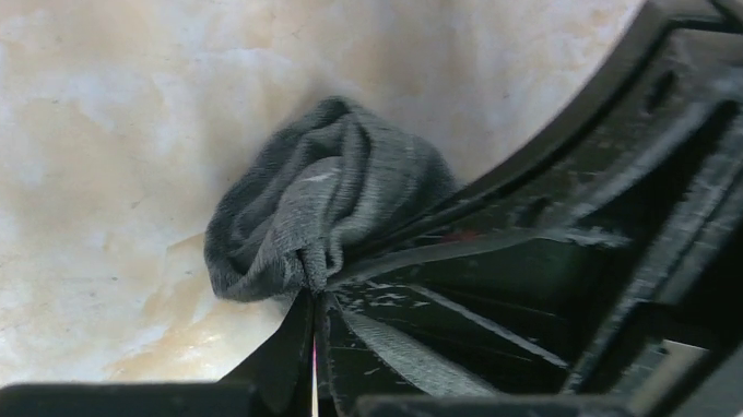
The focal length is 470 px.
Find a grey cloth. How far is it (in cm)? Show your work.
Location: (342, 177)
Opposite edges: (210, 278), (405, 132)
Size in pixels = sqrt((405 - 210)^2 + (278 - 132)^2) = 244 px
Physical size ≈ 7.6 cm
Depth = focal length * physical size / size in pixels = 470 * 7.6 / 244 = 14.6 cm
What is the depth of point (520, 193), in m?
0.113
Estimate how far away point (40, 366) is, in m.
0.150
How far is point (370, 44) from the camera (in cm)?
16.1
